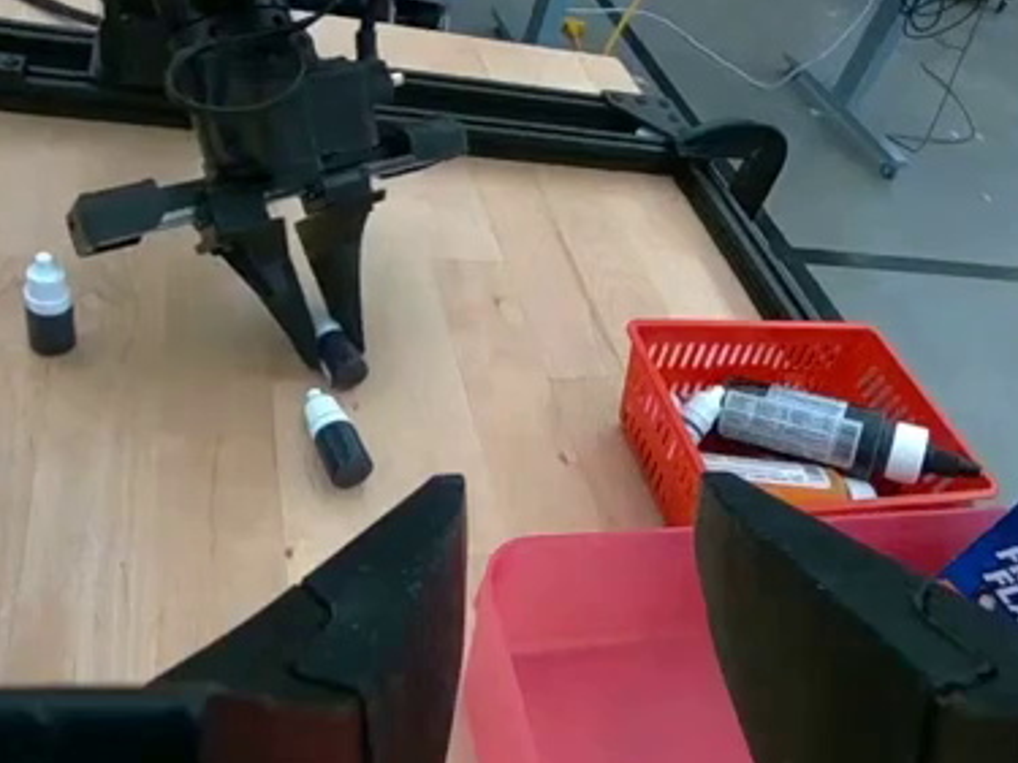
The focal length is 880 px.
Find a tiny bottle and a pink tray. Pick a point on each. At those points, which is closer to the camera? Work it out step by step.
Tiny bottle: pixel (50, 327), depth ≈ 37.3 cm
Pink tray: pixel (612, 750), depth ≈ 32.0 cm
Depths: 32.0 < 37.3
Answer: pink tray
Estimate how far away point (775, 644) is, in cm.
8.3
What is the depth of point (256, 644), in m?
0.064
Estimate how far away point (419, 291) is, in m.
0.478
